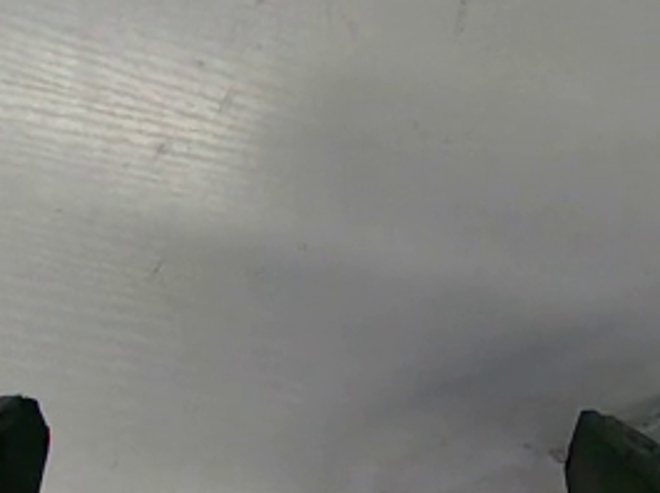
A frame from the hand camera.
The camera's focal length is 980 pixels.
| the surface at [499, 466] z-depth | 34 centimeters |
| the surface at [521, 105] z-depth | 33 centimeters |
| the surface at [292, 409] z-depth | 33 centimeters |
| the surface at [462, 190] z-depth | 33 centimeters |
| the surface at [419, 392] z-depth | 34 centimeters |
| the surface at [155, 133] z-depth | 32 centimeters |
